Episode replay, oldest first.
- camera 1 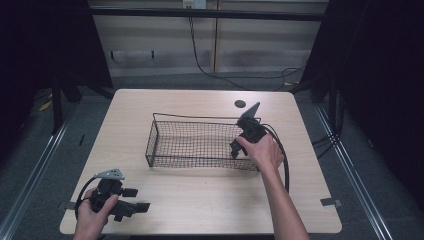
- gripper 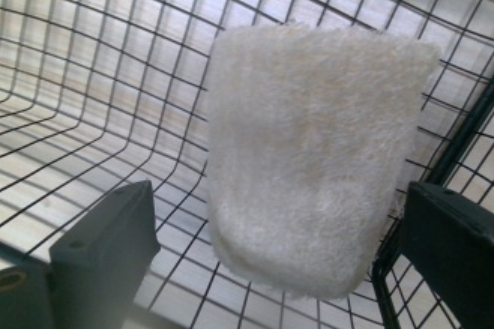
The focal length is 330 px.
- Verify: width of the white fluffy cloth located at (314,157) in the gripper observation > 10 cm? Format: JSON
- {"estimate": false}
